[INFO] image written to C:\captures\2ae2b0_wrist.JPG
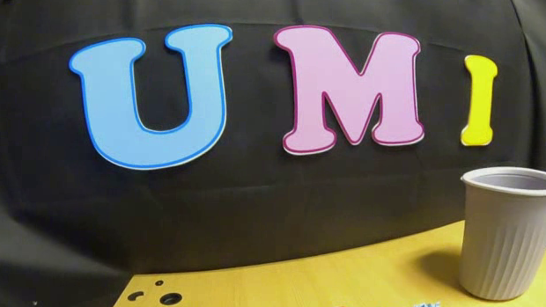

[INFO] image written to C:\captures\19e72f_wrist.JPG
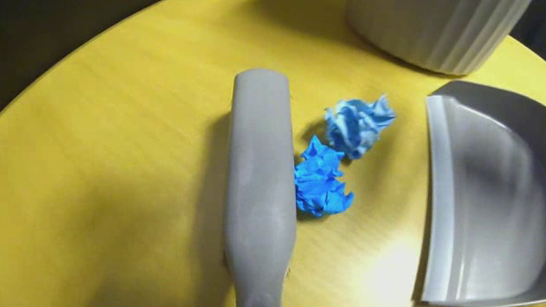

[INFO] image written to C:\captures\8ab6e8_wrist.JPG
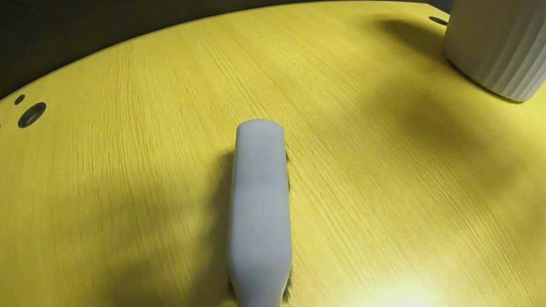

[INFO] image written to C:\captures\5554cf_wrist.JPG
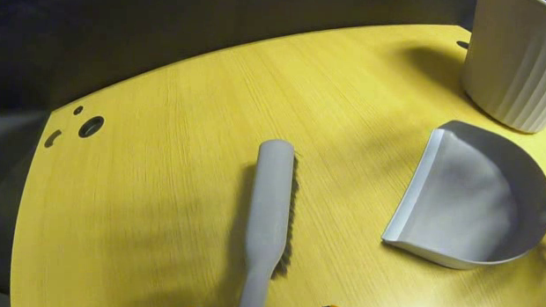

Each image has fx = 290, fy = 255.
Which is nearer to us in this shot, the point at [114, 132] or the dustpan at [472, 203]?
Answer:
the dustpan at [472, 203]
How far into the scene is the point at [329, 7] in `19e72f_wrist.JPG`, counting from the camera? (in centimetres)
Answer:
33 cm
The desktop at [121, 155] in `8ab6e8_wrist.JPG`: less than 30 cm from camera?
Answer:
yes
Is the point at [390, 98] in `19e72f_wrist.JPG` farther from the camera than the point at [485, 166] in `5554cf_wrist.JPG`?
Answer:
no
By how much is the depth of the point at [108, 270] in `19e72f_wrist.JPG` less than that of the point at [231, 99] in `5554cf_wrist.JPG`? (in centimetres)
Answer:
27 cm
